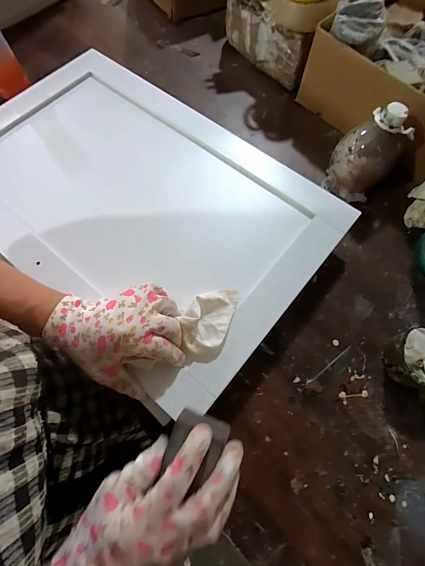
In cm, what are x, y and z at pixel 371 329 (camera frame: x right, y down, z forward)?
(22.1, 6.4, 39.5)

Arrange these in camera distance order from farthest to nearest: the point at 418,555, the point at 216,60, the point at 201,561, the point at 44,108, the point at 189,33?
the point at 201,561, the point at 189,33, the point at 216,60, the point at 44,108, the point at 418,555

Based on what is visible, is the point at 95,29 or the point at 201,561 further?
the point at 201,561

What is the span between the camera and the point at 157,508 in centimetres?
22.0

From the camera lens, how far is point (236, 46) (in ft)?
1.918

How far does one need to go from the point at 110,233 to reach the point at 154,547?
13.09 inches

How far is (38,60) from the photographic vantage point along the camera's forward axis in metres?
0.570

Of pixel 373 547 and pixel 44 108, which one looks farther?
pixel 44 108

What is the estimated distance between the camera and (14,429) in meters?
0.186

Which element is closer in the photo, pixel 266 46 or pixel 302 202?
pixel 302 202

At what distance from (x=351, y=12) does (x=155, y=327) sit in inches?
19.87

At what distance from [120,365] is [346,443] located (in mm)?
283

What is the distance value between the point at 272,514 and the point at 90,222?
0.425 m

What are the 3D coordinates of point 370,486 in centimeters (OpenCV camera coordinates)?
(18.5, 23.8, 33.2)

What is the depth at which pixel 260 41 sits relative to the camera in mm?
524

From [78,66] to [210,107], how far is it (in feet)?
0.789

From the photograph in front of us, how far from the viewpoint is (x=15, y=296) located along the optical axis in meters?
0.281

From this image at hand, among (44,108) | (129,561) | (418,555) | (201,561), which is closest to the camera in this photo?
(129,561)

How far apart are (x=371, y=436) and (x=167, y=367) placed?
0.863 feet

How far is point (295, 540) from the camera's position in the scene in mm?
312

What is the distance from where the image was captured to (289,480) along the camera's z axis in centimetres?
33.2

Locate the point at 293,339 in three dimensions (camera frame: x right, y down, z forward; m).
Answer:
(0.111, 0.078, 0.392)

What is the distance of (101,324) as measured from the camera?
284 millimetres
